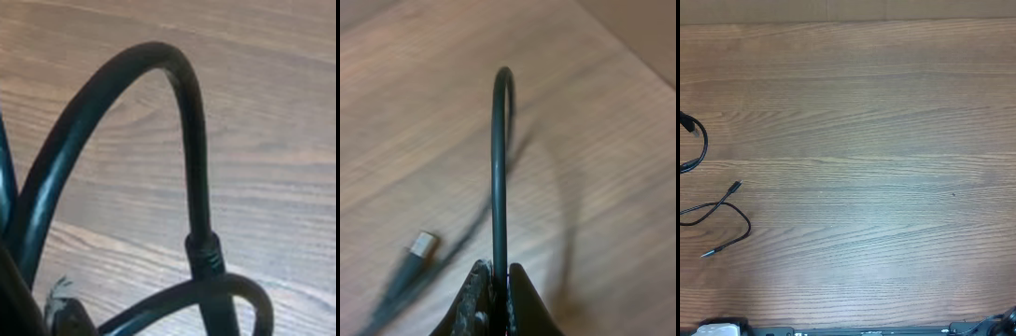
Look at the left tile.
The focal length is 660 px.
The distance between the lens and the spot at pixel (170, 186) is 58.4 centimeters.
The camera sees the spot at pixel (81, 214) at a depth of 56.4 centimeters.
Relative to the camera, the spot at pixel (95, 55) sits at a depth of 61.6 centimeters.
Weighing the spot at pixel (67, 262) against the spot at pixel (226, 23) for camera distance, the nearer is the spot at pixel (67, 262).
The spot at pixel (168, 18) lies at roughly 63.9 centimeters from the camera.
The spot at pixel (168, 2) sits 64.5 centimeters from the camera.
The actual distance between the spot at pixel (170, 186) and the spot at pixel (226, 23) is close to 17.7 centimeters.
